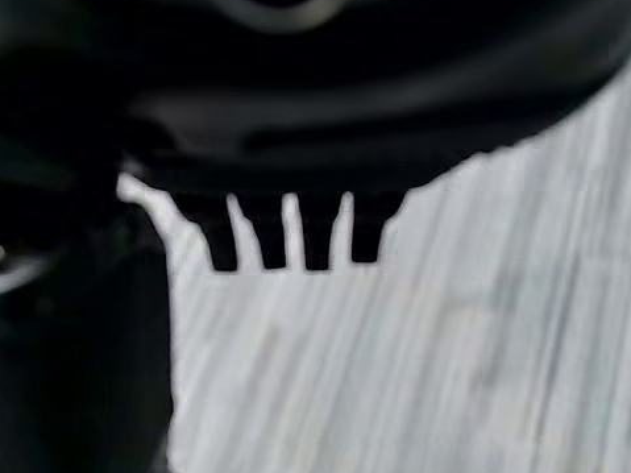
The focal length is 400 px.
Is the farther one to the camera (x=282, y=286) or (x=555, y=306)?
(x=282, y=286)

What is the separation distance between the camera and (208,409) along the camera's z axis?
2.968 feet

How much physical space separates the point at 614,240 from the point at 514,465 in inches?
14.52

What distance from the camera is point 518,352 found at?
1.996 ft

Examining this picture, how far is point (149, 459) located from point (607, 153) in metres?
0.805

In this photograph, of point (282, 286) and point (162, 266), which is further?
point (282, 286)

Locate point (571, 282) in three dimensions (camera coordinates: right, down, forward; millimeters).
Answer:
(395, 72, 616)

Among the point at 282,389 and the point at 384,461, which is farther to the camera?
the point at 282,389

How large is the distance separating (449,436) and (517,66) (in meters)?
0.672

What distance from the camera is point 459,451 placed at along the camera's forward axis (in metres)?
0.587

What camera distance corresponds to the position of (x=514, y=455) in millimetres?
549

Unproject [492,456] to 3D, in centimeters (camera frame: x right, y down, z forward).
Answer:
(25.9, 32.3, 56.2)

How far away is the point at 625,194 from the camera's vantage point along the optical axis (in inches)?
24.95

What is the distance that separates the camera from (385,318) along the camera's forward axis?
76.2 centimetres

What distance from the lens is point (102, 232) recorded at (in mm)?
79

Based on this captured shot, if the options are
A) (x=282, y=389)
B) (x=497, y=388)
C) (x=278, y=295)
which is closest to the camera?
(x=497, y=388)

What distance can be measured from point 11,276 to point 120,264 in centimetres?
2.1

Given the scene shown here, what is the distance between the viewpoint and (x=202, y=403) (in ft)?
3.031

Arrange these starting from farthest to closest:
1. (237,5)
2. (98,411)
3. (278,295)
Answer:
(278,295), (98,411), (237,5)

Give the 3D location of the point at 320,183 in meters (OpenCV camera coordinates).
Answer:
(0.001, -0.010, 0.078)

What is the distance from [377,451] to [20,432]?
0.687m

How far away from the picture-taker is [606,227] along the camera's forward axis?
62.5cm

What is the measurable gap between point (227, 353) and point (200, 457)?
23.4cm
